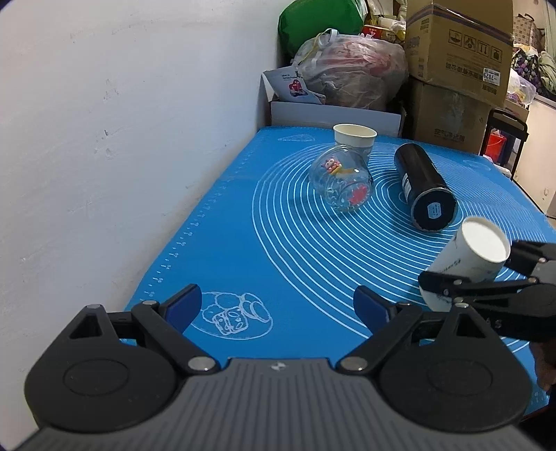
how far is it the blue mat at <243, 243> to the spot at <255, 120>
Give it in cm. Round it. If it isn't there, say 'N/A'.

44 centimeters.

